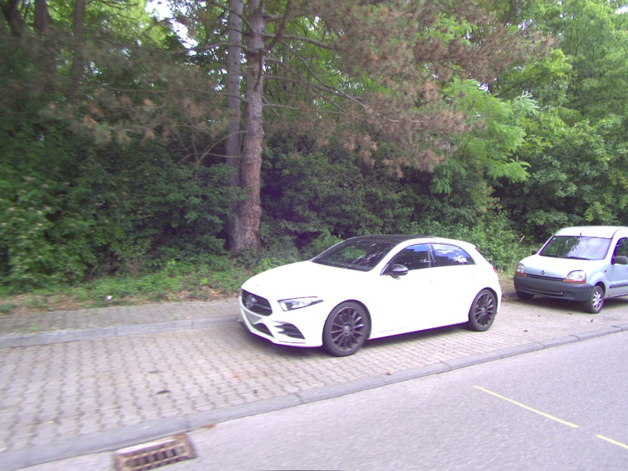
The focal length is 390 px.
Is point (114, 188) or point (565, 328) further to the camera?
point (114, 188)

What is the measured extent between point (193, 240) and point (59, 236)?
2.72 metres

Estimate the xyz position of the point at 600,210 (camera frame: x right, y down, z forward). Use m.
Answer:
(9.78, -0.80, 13.48)

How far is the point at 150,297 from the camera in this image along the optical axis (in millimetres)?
6560

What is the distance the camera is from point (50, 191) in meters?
6.71

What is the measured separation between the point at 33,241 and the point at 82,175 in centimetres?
136

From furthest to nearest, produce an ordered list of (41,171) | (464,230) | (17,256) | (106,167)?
(464,230) > (106,167) > (41,171) > (17,256)

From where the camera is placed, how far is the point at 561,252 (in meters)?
9.92

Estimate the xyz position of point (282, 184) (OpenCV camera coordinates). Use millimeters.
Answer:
(-841, -1307, 10281)

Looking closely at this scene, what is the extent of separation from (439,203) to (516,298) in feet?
13.1

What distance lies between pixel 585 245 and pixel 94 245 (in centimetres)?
1186

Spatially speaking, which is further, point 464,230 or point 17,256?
point 464,230

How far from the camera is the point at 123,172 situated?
7605 mm

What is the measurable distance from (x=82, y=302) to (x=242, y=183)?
167 inches

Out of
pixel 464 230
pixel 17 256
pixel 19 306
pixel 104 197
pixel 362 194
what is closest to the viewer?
pixel 19 306

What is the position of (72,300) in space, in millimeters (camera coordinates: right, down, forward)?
(-3872, 1010, 6095)

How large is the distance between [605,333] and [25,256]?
9529mm

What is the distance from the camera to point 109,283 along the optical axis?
643 cm

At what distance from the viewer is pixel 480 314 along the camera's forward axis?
617cm

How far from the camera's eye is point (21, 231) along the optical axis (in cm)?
599

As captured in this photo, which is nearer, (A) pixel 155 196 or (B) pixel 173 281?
(B) pixel 173 281

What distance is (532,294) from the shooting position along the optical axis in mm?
9679

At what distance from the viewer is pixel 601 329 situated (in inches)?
261
